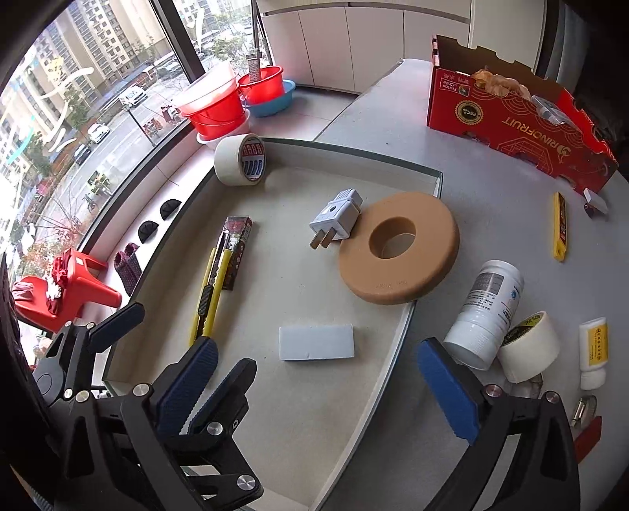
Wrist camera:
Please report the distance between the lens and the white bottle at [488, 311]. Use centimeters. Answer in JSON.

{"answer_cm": 12.1}

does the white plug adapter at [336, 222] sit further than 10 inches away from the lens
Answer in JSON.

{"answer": false}

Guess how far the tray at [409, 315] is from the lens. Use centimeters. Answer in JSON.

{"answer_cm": 13.2}

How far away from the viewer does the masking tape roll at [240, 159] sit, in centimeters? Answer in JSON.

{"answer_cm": 19.1}

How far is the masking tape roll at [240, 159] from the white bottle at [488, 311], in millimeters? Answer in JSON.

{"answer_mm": 222}

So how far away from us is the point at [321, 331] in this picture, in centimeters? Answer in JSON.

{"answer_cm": 15.6}

